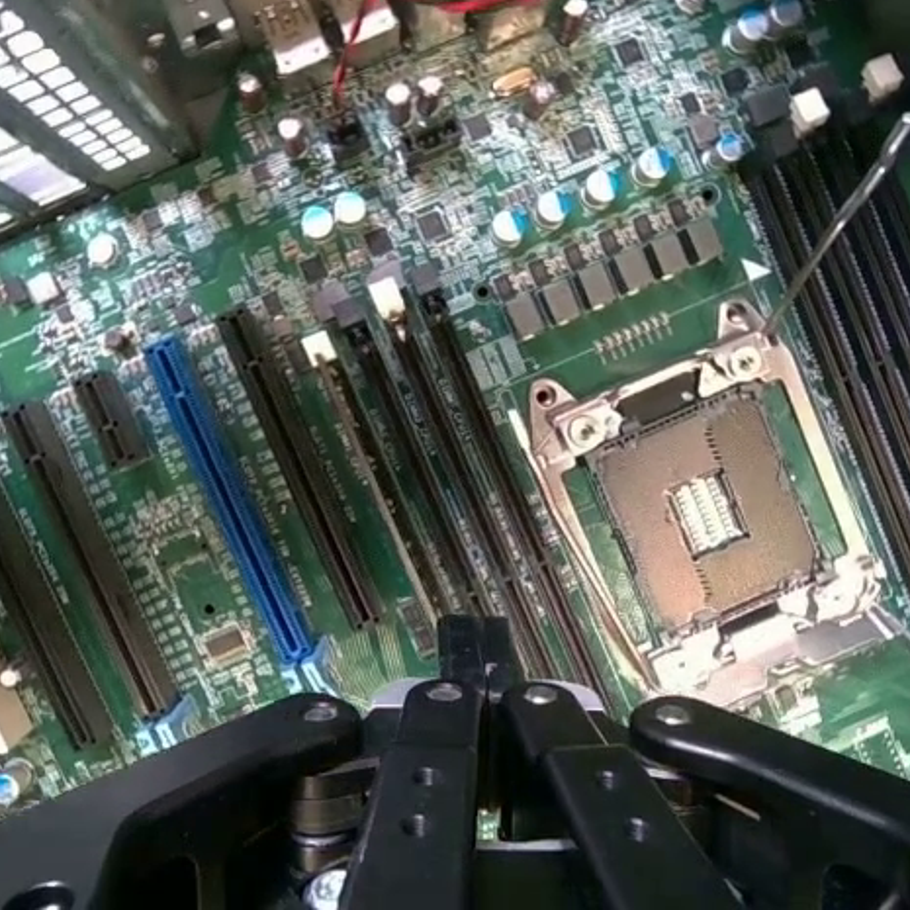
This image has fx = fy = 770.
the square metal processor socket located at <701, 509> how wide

About 7.7cm

